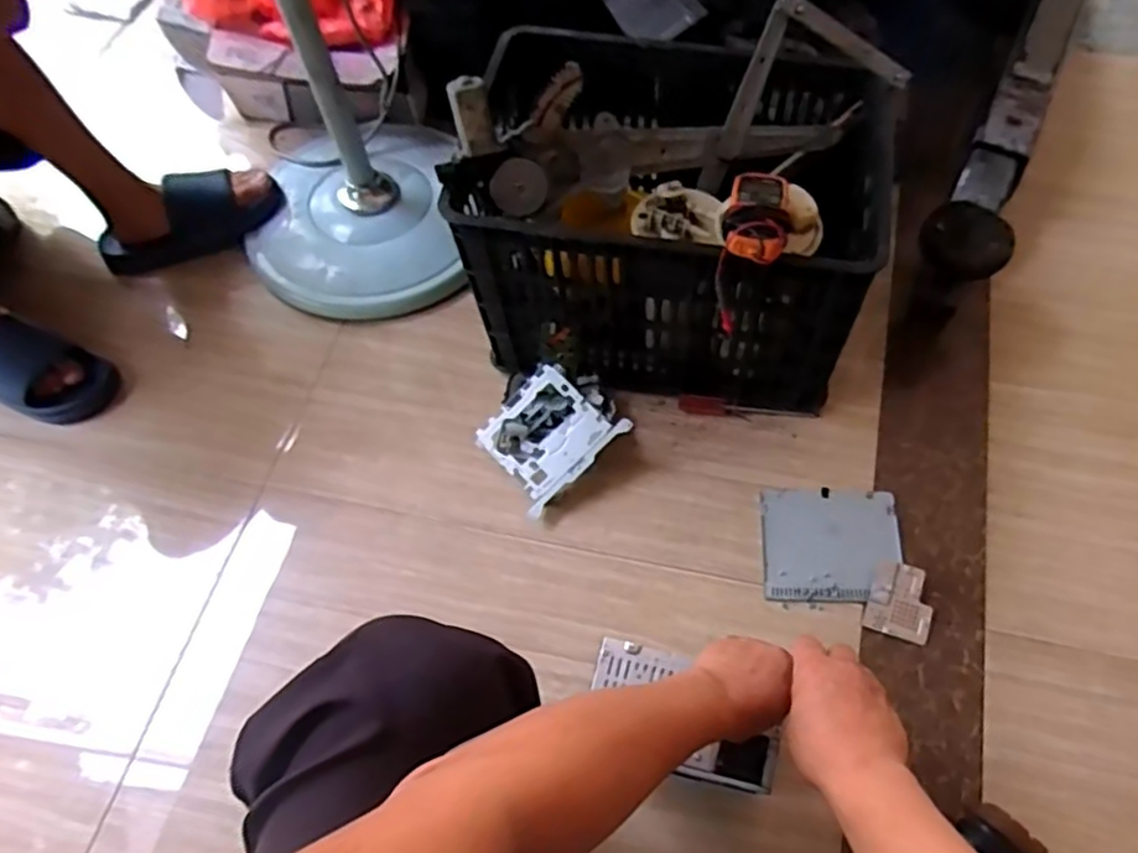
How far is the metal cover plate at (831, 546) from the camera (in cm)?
93.8
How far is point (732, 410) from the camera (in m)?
1.01
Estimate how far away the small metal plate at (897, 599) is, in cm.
89.7
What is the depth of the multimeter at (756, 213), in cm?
76.9
